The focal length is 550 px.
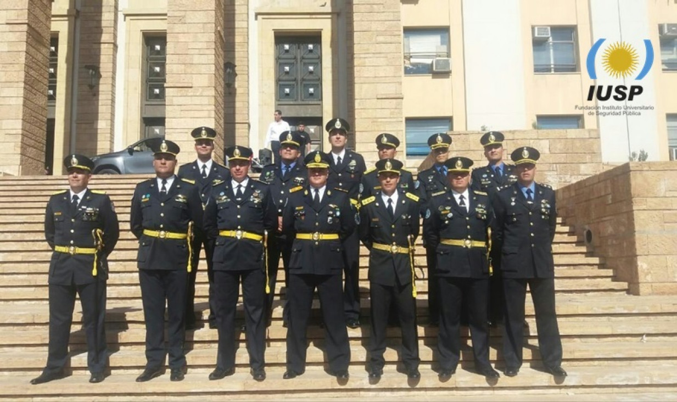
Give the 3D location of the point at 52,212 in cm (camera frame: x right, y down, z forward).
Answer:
(-277, 11, 534)

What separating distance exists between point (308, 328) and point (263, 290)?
782mm

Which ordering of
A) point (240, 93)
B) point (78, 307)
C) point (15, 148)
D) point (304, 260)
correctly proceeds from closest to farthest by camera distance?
point (304, 260) → point (78, 307) → point (15, 148) → point (240, 93)

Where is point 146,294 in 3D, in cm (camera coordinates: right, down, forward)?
(-180, 88, 520)

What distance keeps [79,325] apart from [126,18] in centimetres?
1546

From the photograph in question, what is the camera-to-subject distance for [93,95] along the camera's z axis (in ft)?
59.5

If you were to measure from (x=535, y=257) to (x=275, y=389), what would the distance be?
105 inches

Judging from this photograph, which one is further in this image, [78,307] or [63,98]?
[63,98]

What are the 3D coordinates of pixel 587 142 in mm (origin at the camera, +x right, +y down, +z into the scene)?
(4494, -1057, 9977)

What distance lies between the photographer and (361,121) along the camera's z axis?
14.5 meters

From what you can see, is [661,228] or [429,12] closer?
[661,228]

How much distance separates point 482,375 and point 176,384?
2753mm

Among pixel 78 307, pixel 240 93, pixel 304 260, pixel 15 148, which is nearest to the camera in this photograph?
pixel 304 260

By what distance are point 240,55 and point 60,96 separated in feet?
20.3

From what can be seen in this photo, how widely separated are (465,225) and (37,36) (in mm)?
13551

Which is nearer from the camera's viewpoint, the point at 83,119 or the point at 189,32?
the point at 189,32

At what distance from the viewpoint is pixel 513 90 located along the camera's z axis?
17391 millimetres

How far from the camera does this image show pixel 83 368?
5270 mm

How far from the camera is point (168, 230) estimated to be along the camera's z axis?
17.2 ft

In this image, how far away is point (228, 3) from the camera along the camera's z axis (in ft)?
59.1

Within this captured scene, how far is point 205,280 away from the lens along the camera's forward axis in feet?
23.3

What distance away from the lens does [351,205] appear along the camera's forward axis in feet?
17.6

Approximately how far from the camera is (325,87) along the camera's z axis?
18.1 meters
